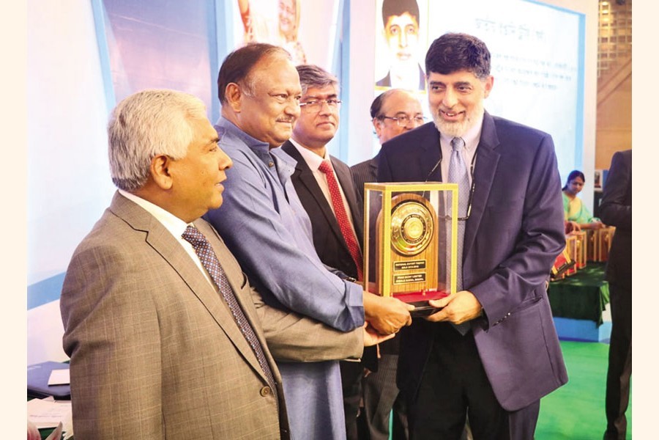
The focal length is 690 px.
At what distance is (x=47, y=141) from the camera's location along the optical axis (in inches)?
119

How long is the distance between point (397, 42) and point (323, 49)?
83cm

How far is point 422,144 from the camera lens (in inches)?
104

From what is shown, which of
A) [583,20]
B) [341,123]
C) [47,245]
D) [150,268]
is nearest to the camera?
[150,268]

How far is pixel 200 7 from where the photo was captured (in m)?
3.87

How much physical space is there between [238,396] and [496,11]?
630 centimetres

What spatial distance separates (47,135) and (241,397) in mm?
1844

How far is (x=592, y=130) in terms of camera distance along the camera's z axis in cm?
894

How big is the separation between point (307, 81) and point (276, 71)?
0.98 meters

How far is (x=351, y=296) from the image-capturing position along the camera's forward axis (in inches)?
82.7

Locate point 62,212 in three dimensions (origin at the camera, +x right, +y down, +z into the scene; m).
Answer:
(-1.21, -0.03, 3.12)

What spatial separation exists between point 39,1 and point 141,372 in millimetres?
2116

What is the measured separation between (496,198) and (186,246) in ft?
3.87

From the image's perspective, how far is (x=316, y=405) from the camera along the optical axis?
2.14 m

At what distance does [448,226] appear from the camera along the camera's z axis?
2428 millimetres

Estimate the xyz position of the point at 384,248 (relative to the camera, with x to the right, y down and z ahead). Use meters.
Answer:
(0.19, 0.10, 2.31)

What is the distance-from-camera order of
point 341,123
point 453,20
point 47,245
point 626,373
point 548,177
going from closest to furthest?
1. point 548,177
2. point 47,245
3. point 626,373
4. point 341,123
5. point 453,20

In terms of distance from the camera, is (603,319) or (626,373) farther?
(603,319)

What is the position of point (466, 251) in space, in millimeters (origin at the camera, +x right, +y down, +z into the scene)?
(490, 111, 2455)

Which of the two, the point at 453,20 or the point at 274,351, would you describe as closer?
the point at 274,351

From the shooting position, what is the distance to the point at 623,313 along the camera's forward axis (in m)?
3.84

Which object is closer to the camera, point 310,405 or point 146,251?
point 146,251

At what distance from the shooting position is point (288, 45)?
4465 millimetres
